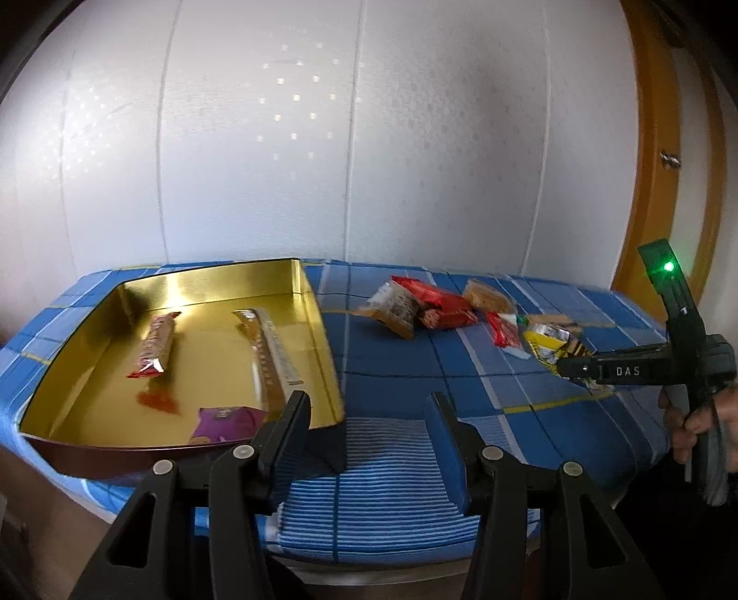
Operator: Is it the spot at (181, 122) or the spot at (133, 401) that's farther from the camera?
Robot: spot at (181, 122)
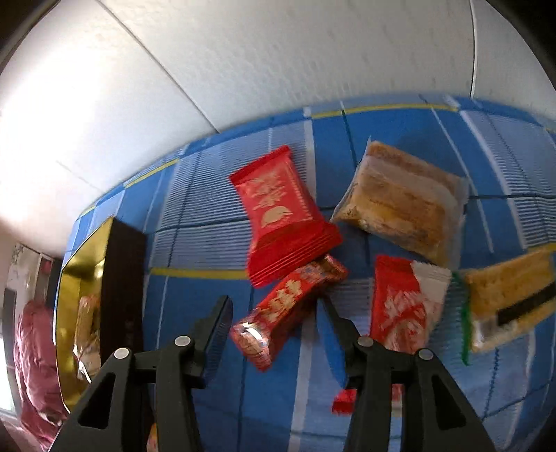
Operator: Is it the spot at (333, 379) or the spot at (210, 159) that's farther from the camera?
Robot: spot at (210, 159)
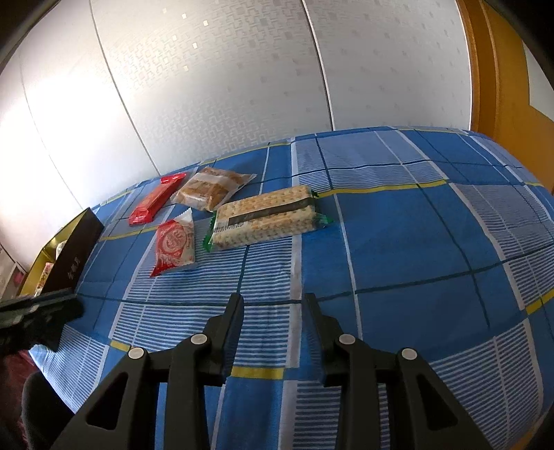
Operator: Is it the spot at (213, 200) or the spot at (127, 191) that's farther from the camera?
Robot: spot at (127, 191)
